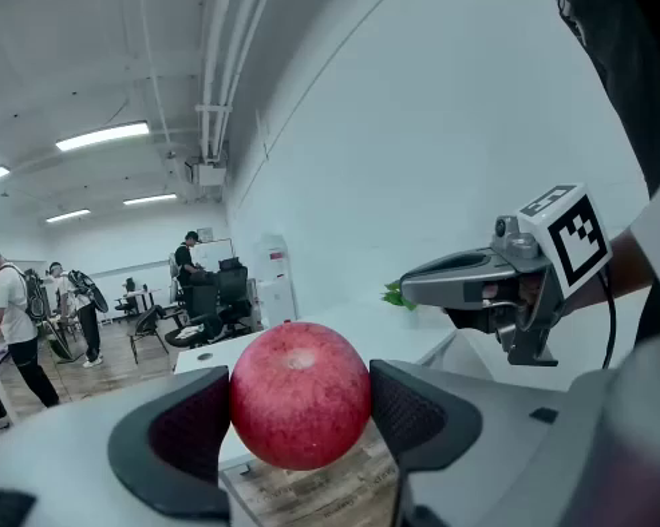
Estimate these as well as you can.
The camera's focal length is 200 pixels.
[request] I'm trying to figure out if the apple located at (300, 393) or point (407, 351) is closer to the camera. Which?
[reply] The apple located at (300, 393) is closest.
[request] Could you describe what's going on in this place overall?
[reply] A gripper is holding a red, round fruit near a white table in a large white room with a wood-look floor. On the right, a hand holds another grey gripper with a black-and-white marker cube on it. In the background, several people are standing or sitting, some with backpacks, near office chairs.
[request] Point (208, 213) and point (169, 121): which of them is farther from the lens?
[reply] point (208, 213)
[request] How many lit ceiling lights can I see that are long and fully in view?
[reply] There are three long ceiling lights fully in view.
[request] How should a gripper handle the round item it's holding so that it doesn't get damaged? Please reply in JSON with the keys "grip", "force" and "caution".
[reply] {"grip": "hold it on opposite sides around its widest part", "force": "gentle but firm enough to stop it slipping", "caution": "avoid squeezing hard or dropping it, since the fruit could bruise"}
